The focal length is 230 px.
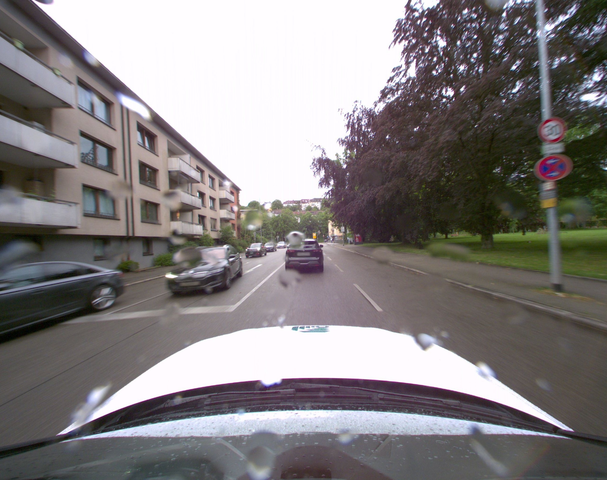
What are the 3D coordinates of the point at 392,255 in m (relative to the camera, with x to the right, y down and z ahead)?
(6.75, 1.14, 17.30)

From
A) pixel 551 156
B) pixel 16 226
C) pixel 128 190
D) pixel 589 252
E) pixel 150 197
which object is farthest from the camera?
pixel 150 197

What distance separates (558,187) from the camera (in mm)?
10681

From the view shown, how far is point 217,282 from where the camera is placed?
24.6 feet

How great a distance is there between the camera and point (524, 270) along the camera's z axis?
8032 mm

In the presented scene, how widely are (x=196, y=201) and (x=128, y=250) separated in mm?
9002

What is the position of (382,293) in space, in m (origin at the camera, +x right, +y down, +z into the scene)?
(2.25, 1.48, 6.45)

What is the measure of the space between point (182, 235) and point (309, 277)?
17.5 meters

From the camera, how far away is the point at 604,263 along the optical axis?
744cm

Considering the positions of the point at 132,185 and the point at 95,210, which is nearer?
the point at 95,210

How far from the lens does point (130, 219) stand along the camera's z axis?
15343 millimetres

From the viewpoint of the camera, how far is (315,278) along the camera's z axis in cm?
918

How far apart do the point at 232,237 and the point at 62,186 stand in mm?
26216

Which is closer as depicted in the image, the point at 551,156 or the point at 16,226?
the point at 551,156

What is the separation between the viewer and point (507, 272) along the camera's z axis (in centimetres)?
779

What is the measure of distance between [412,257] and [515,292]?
32.0 feet

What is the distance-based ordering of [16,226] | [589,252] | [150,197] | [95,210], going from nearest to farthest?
[16,226] → [589,252] → [95,210] → [150,197]

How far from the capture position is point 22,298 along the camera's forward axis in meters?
4.46

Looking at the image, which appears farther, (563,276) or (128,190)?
(128,190)

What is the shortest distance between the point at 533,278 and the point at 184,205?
24.0 m

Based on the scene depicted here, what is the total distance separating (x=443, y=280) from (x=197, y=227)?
22034mm

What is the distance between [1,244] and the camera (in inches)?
357

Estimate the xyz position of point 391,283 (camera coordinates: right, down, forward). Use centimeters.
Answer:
(304, 147, 785)
